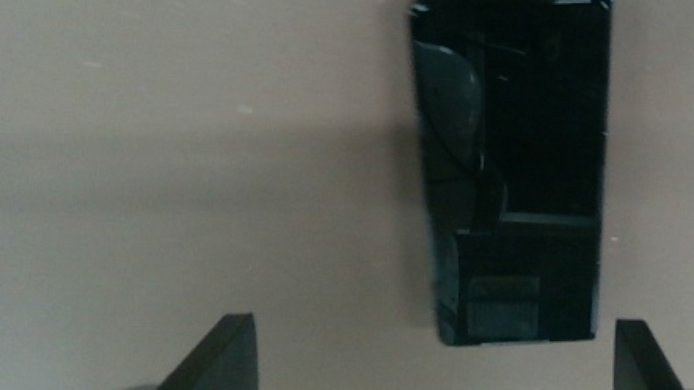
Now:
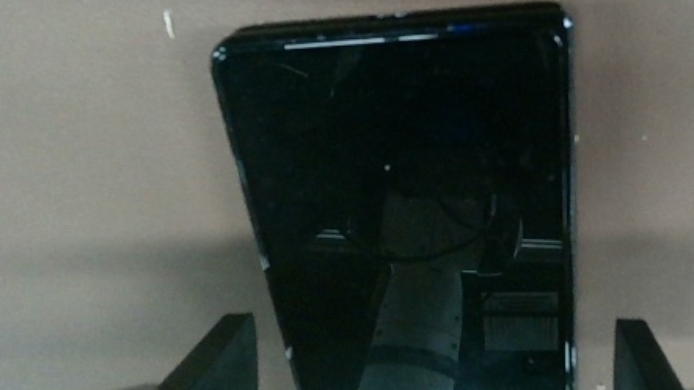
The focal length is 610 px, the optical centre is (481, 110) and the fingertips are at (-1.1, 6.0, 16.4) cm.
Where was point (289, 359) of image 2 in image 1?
[430, 221]
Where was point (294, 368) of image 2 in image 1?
[433, 227]
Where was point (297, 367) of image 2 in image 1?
[436, 224]
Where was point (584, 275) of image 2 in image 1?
[611, 169]
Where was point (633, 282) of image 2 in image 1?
[641, 175]
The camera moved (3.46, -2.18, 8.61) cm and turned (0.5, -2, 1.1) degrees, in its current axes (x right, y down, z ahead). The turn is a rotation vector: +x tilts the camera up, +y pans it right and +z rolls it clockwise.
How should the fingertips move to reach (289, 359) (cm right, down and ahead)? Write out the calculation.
Same point in image 1: (430, 221)
Lens distortion: small
Corrected for the turn = (430, 221) rotated by (-0.5, 2, -1.1) degrees = (454, 227)
Shift in x = 454 − 289 = 165 px
Pixels from centre = 454 − 481 = -27 px
Depth = (focal length × move right − pixels from centre × move ahead) ÷ shift = (610 × 3.46 − (-27) × 8.61) ÷ 165 = (2110.6 − (-232.47)) ÷ 165 = 2343.07 ÷ 165 = 14.2 cm
Right of the camera = (x − centre x) × depth ÷ focal length = (289 − 481) × 14.2 ÷ 610 = -4.5 cm
Down from the camera = (y − centre y) × depth ÷ focal length = (359 − 110) × 14.2 ÷ 610 = 5.8 cm
From the fingertips = (right, down, depth) − fingertips = (-4.5, 5.8, 14.2) − (-1.1, 6.0, 16.4) = (-3.4, -0.2, -2.2) cm
If I closed now, would that point be between the fingertips? maybe
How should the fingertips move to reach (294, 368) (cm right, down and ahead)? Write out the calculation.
Same point in image 1: (433, 227)
Lens distortion: small
Corrected for the turn = (433, 227) rotated by (-0.5, 2, -1.1) degrees = (457, 233)
Shift in x = 457 − 294 = 163 px
Pixels from centre = 457 − 481 = -24 px
Depth = (focal length × move right − pixels from centre × move ahead) ÷ shift = (610 × 3.46 − (-24) × 8.61) ÷ 163 = (2110.6 − (-206.64)) ÷ 163 = 2317.24 ÷ 163 = 14.2 cm
Right of the camera = (x − centre x) × depth ÷ focal length = (294 − 481) × 14.2 ÷ 610 = -4.4 cm
Down from the camera = (y − centre y) × depth ÷ focal length = (368 − 110) × 14.2 ÷ 610 = 6.0 cm
From the fingertips = (right, down, depth) − fingertips = (-4.4, 6.0, 14.2) − (-1.1, 6.0, 16.4) = (-3.3, 0.0, -2.2) cm
If I closed now, would that point be between the fingertips? maybe
